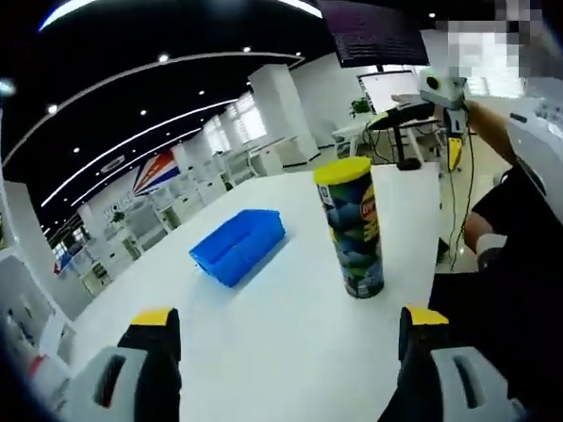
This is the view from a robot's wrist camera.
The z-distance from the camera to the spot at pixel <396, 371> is 15.0 centimetres.
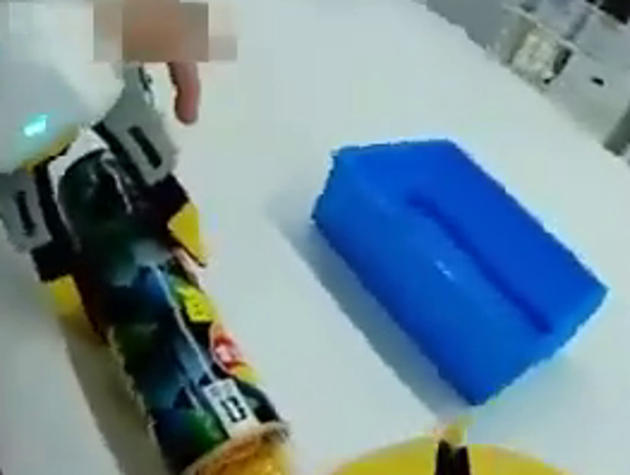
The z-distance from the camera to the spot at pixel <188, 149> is 46.4 centimetres.
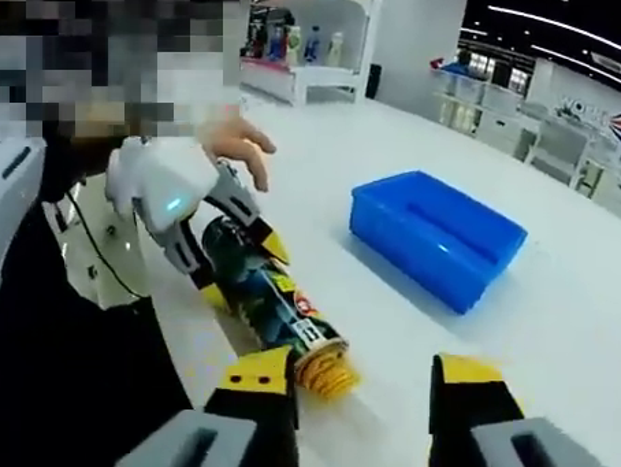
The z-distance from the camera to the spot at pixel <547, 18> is 250.1 centimetres.
